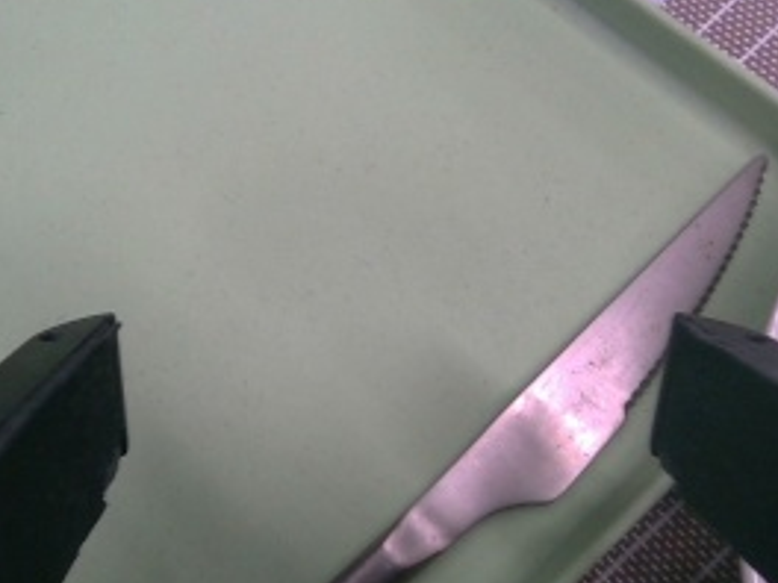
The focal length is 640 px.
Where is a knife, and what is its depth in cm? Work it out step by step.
Location: (540, 443)
Edge pixels: (508, 406), (577, 475)
Apparent span = √((577 − 508)² + (475 − 406)²) = 98 px
Physical span ≈ 2.1 cm
Distance = focal length × physical span ÷ apparent span = 640 × 2.1 ÷ 98 = 13.7 cm
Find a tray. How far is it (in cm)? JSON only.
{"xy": [346, 163], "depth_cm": 16.9}
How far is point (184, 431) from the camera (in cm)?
15.7
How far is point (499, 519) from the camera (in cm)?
14.3
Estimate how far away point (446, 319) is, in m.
0.156
